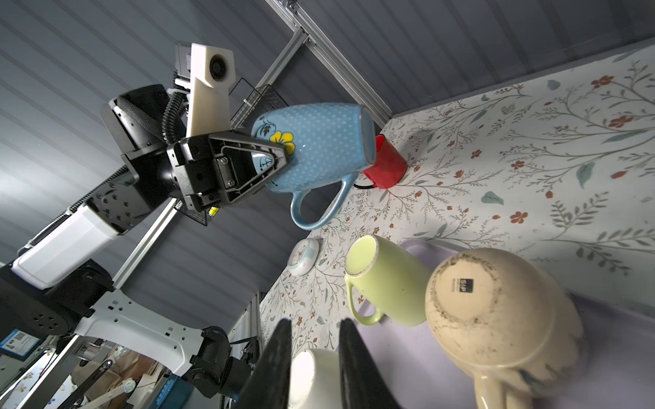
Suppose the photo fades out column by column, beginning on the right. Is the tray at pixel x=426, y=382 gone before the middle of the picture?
Yes
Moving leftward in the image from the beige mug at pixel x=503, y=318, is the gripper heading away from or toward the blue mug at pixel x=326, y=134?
Toward
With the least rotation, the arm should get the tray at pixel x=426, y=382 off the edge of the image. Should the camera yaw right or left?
Left
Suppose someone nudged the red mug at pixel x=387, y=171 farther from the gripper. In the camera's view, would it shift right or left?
Right
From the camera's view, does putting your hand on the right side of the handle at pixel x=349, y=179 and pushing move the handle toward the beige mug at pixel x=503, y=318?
No
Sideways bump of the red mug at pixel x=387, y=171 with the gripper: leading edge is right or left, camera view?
Right
